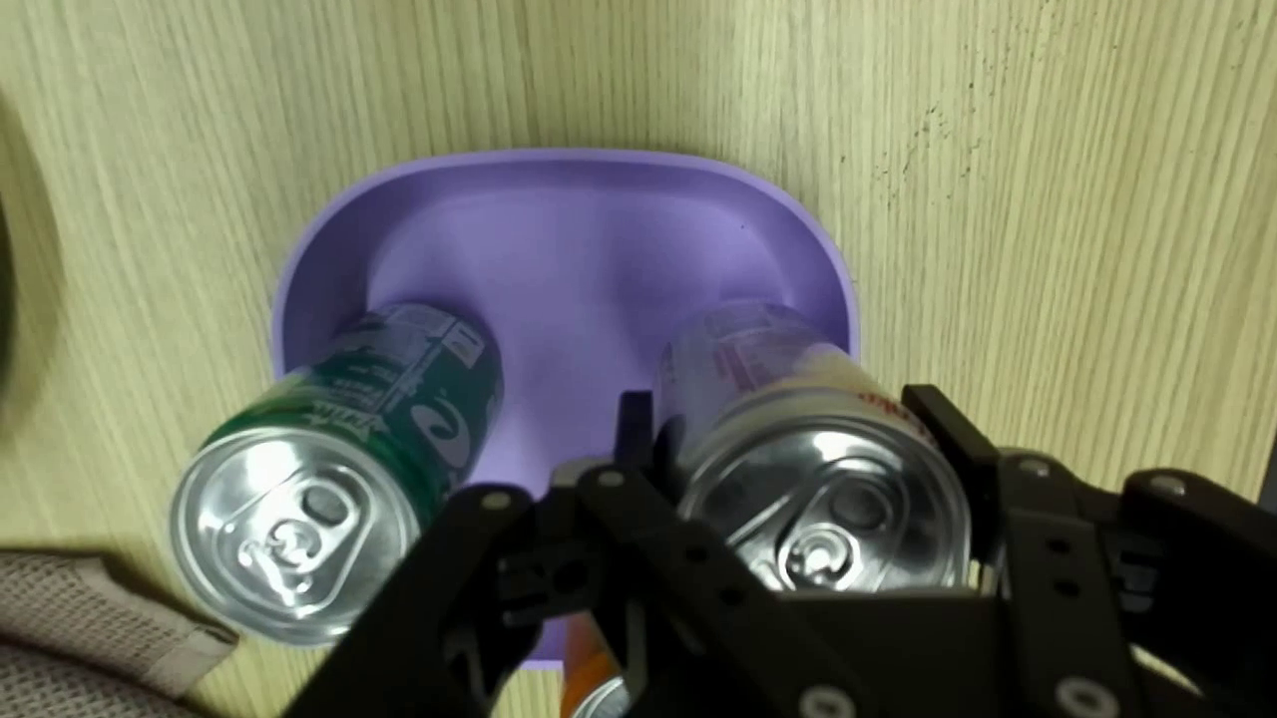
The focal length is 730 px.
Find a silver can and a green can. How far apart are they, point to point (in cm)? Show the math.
Silver can: pixel (828, 499), depth ≈ 13.2 cm
Green can: pixel (300, 520), depth ≈ 15.2 cm
Offset in the image plane ≈ 10.5 cm
Depth offset = 15.2 - 13.2 = 2.0 cm
Straight-line distance = √(offset in the image plane² + depth offset²) = √(10.5² + 2.0²) = 10.7 cm
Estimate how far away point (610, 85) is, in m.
0.229
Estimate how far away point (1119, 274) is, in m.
0.255
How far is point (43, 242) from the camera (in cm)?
23.7
